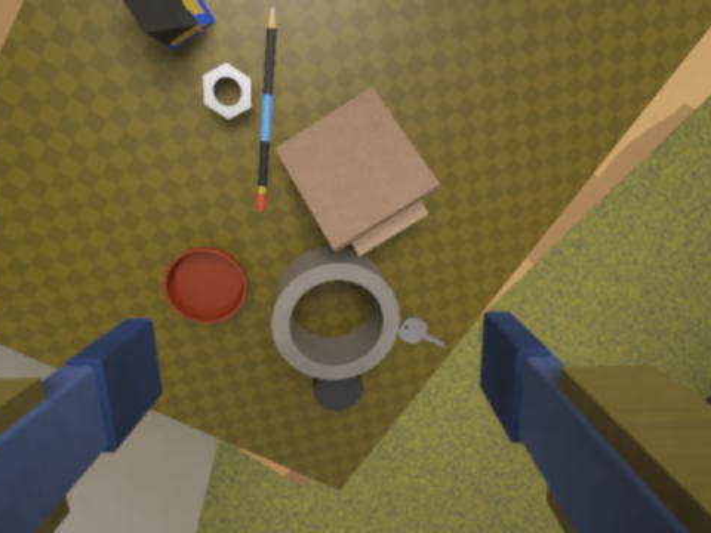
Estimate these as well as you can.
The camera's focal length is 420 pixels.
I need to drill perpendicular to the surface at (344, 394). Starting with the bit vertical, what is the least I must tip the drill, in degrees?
0°
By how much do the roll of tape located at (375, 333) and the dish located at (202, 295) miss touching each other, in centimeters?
2.4 centimeters
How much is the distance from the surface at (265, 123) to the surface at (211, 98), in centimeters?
4.2 centimeters
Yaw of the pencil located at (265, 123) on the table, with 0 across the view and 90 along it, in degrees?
83°
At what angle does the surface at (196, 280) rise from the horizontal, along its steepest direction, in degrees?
0°
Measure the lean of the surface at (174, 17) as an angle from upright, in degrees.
31°
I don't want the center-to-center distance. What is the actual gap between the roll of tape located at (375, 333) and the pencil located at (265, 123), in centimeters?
4.9 centimeters
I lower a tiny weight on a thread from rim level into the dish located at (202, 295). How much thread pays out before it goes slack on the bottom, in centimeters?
1.3 centimeters
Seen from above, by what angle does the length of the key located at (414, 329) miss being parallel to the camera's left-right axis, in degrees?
31°
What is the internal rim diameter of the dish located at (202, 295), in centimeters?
6.1 centimeters
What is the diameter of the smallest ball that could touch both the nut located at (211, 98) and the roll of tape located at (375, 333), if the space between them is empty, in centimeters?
12.1 centimeters
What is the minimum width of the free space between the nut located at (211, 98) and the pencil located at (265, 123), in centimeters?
0.7 centimeters
